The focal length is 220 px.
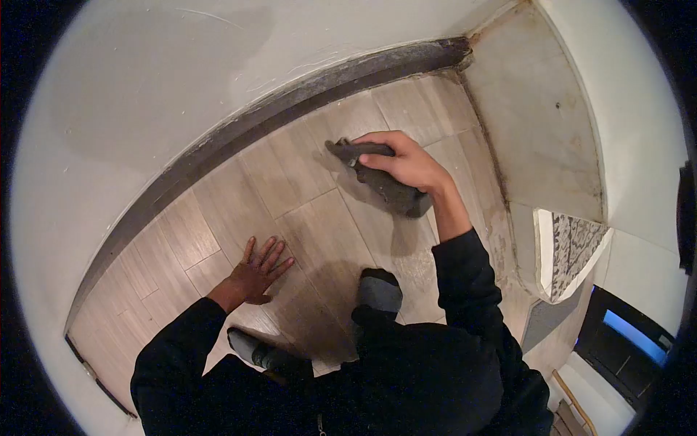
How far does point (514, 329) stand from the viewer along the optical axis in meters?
0.627

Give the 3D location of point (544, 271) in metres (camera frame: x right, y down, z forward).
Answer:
(0.552, 0.156, 0.451)

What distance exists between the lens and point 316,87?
332 mm

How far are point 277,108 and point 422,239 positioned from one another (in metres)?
0.404

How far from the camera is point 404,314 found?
1.718 feet

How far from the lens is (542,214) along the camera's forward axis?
1.338 ft

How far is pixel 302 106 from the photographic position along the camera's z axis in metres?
0.368

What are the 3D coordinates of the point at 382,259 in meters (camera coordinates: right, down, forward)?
(0.068, 0.095, 0.493)

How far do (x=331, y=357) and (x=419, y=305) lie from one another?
0.258m

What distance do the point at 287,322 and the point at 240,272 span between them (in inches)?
7.54

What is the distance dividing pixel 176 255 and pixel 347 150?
19.42 inches

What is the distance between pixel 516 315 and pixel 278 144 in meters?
0.948

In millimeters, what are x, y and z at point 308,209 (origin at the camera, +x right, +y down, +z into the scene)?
(-90, -16, 453)

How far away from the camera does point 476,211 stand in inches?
19.72

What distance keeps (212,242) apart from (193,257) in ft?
0.256

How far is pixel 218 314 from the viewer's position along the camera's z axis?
0.973 feet

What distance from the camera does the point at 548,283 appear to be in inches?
18.44

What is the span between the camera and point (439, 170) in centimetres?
29.4
